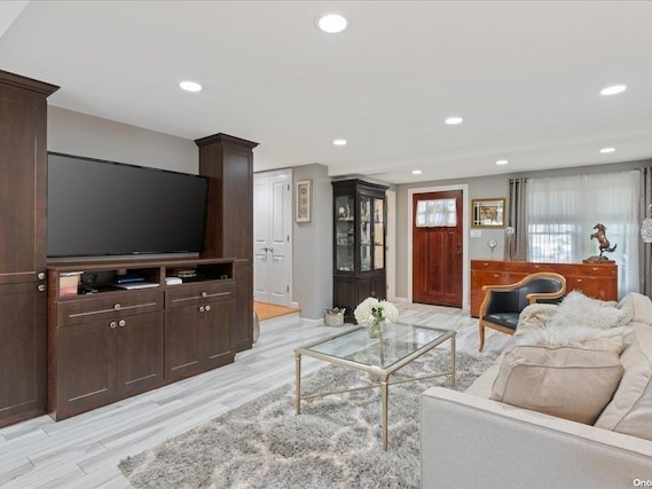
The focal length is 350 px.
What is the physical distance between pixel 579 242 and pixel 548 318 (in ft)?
9.04

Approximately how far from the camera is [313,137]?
369cm

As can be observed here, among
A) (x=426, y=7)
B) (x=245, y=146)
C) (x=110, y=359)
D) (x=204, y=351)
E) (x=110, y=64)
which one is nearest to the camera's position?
(x=426, y=7)

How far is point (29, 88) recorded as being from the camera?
2385 mm

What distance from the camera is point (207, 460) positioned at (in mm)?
1897

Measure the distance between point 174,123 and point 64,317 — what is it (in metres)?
1.84

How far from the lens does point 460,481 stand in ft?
4.17

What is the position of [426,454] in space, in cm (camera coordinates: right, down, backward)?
(39, 81, -135)

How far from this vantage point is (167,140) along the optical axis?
141 inches

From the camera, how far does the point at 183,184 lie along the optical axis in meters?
3.44

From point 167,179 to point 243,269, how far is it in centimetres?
119

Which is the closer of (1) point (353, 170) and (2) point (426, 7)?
(2) point (426, 7)

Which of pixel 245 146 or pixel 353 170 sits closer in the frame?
pixel 245 146

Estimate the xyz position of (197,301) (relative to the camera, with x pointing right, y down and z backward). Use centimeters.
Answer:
(-115, 51, -319)

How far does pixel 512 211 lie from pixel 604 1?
13.3 ft

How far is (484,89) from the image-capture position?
246cm

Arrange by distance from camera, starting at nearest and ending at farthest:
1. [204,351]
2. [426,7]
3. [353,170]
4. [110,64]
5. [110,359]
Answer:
[426,7] < [110,64] < [110,359] < [204,351] < [353,170]

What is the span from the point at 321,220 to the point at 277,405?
2937 millimetres

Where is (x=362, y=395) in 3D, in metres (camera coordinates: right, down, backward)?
(0.28, 1.14, -2.65)

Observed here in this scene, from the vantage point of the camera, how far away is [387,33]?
1.79m

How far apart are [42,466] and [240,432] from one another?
40.3 inches

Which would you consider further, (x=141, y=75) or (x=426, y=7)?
(x=141, y=75)

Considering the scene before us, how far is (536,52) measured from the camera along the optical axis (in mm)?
1945
